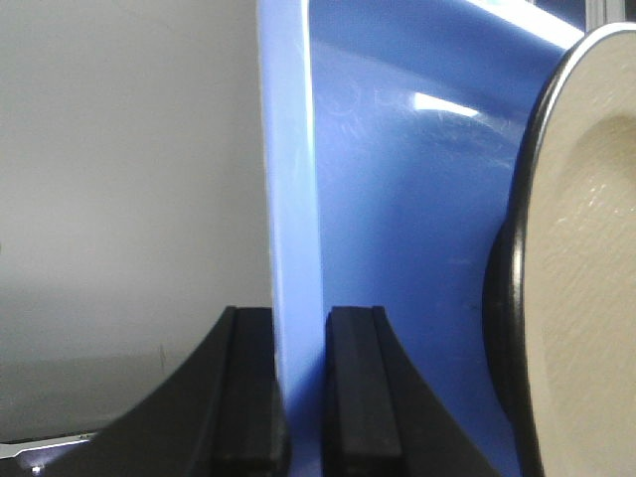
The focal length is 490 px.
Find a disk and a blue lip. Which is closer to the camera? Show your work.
Disk: pixel (587, 257), depth ≈ 20.9 cm
Blue lip: pixel (293, 180), depth ≈ 11.1 cm
Compare the depths: 11.1 < 20.9
Answer: blue lip
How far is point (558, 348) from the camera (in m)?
0.192
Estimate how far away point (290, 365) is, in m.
0.099
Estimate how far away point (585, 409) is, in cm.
19.8
